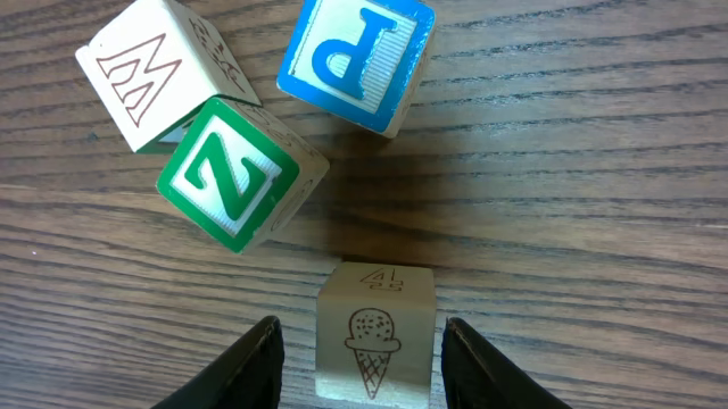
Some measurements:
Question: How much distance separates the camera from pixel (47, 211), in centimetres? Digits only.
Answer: 13.9

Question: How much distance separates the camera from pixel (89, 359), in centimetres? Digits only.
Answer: 14.5

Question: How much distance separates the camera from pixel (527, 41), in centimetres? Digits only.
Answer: 10.5

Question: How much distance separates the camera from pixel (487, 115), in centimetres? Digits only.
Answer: 11.0

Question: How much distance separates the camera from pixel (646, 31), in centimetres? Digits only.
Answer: 10.0

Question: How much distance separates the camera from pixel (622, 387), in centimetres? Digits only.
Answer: 11.4

